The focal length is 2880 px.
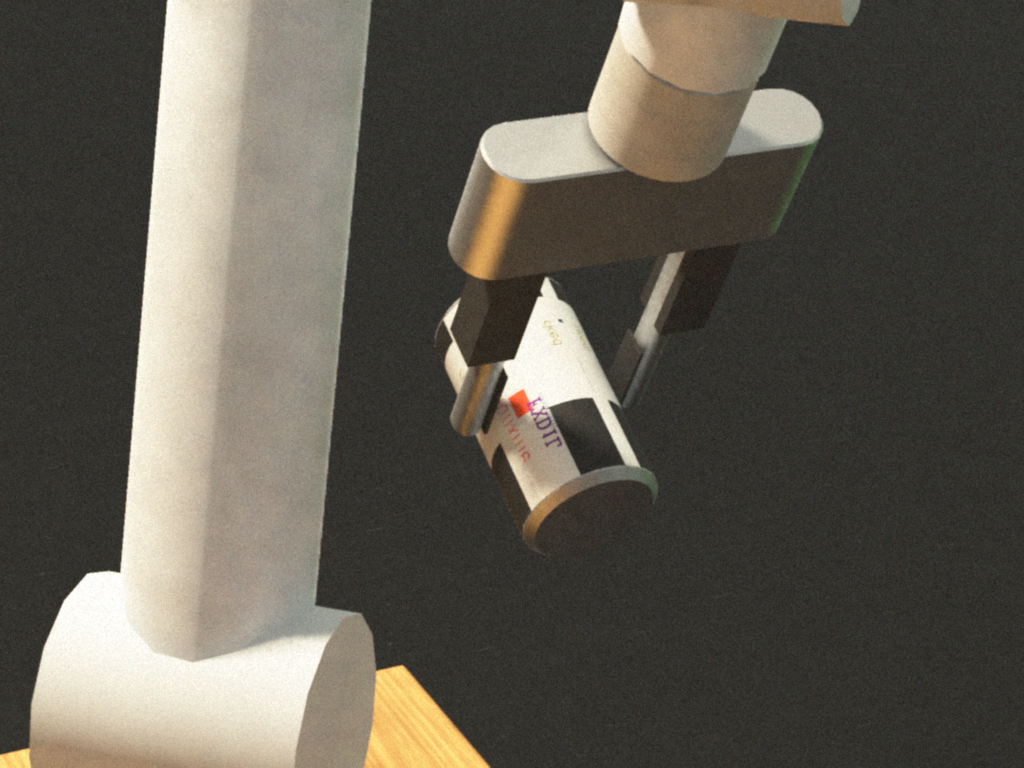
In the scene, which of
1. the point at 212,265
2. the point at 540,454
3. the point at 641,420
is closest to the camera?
the point at 212,265

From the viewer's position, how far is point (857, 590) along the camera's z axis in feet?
8.734

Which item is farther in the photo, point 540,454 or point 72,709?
point 540,454

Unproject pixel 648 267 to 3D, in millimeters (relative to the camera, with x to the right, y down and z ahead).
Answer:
(158, -135, 3346)

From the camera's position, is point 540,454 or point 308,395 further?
point 540,454

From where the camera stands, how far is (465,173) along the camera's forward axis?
3.606m

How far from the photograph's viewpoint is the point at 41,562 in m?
2.674

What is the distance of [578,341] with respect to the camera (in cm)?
132.9

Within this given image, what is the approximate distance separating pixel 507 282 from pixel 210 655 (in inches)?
14.00

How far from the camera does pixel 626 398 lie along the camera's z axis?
4.392ft

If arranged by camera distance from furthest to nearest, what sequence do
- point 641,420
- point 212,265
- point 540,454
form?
point 641,420 > point 540,454 > point 212,265

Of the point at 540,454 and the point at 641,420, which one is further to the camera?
the point at 641,420

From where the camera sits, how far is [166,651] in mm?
901

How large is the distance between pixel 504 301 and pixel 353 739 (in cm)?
32.7

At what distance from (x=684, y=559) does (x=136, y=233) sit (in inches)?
38.72

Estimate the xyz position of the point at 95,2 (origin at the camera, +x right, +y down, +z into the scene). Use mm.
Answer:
(-607, -556, 4197)

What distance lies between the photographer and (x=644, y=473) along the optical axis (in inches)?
50.91

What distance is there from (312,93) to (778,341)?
2317 millimetres

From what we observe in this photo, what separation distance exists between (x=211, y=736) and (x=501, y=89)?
3048mm

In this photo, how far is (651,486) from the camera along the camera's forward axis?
130.0 centimetres

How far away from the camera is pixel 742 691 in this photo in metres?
2.495

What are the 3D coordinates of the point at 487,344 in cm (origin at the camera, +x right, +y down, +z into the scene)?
(-1.1, -1.7, 125.0)

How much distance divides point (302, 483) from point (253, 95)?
0.404 feet
